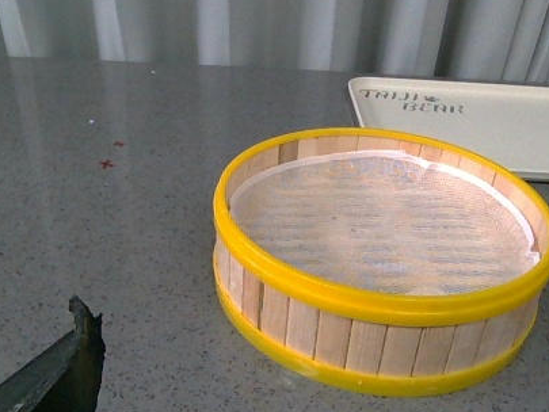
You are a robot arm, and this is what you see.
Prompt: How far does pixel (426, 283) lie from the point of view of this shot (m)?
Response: Roughly 0.336 metres from the viewpoint.

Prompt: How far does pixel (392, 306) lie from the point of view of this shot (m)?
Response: Roughly 0.264 metres from the viewpoint.

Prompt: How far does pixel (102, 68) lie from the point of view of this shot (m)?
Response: Roughly 0.776 metres from the viewpoint.

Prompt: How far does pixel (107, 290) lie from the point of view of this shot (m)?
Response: Roughly 0.358 metres from the viewpoint.

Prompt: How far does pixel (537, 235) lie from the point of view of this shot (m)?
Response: Roughly 0.342 metres from the viewpoint.

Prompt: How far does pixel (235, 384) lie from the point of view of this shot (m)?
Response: Roughly 0.294 metres from the viewpoint.

